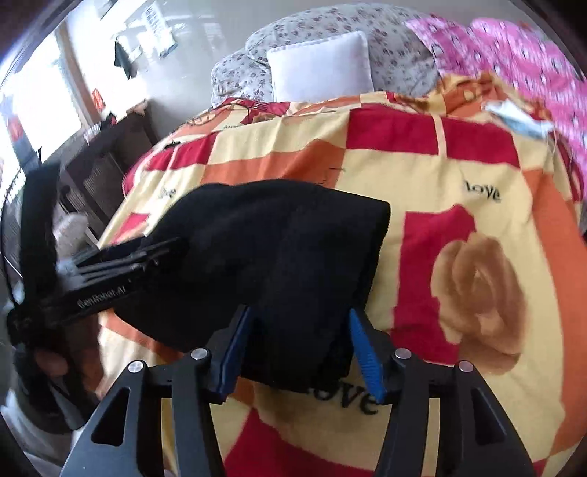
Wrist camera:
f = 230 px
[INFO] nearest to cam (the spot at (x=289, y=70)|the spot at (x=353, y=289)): the spot at (x=353, y=289)
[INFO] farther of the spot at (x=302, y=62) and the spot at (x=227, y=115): the spot at (x=227, y=115)
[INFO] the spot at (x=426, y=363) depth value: 6.9cm
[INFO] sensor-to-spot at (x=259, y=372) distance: 11.4cm
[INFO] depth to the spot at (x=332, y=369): 11.2cm
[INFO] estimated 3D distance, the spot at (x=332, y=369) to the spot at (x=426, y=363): 5.7cm
